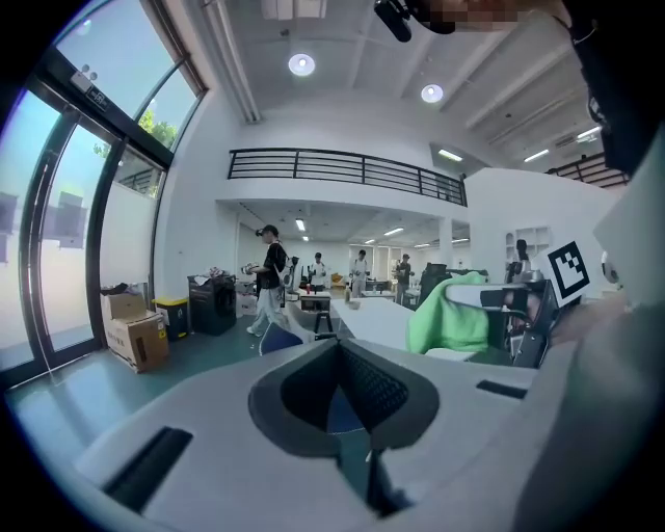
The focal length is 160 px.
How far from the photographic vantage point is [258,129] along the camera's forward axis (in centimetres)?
288.8

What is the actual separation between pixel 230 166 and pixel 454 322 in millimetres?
4226

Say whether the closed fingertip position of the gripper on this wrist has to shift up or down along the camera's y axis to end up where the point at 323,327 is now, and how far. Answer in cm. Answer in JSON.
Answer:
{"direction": "down", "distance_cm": 56.7}

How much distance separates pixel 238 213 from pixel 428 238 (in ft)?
21.712

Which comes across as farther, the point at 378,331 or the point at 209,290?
the point at 209,290

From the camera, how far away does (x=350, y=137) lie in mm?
3103

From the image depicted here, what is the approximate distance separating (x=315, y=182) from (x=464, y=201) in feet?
13.180

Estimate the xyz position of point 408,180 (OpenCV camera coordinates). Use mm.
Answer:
(1760, -1978, 3258)

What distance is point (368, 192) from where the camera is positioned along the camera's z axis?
2935 millimetres

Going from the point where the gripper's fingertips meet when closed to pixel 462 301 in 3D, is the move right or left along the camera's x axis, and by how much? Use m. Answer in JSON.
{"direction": "right", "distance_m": 0.161}

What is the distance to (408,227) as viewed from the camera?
493.0 centimetres

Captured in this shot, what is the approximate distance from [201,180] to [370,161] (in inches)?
135.27

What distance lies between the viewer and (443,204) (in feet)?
10.391

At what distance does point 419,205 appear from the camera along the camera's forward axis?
3.073 meters

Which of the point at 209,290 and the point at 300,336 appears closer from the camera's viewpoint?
the point at 300,336

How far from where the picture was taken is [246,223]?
4240 mm

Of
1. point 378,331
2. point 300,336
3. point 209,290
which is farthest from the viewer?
point 209,290

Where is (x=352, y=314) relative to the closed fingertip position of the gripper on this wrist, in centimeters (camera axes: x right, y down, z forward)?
(12.5, 31.7, 99.8)

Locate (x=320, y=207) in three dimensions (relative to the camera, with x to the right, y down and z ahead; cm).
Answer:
(-34.8, -141.7, 379.6)

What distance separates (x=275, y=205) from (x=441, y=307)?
4.137 meters

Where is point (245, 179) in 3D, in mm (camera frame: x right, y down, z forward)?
(-1788, -1706, 2696)

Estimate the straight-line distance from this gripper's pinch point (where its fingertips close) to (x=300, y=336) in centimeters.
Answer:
102.3

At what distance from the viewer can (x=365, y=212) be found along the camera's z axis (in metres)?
3.994

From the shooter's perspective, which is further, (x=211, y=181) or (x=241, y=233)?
(x=241, y=233)

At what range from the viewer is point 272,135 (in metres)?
2.921

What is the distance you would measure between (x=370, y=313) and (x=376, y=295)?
2.031 meters

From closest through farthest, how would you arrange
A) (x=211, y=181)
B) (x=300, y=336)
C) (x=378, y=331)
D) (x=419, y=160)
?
(x=378, y=331) → (x=300, y=336) → (x=211, y=181) → (x=419, y=160)
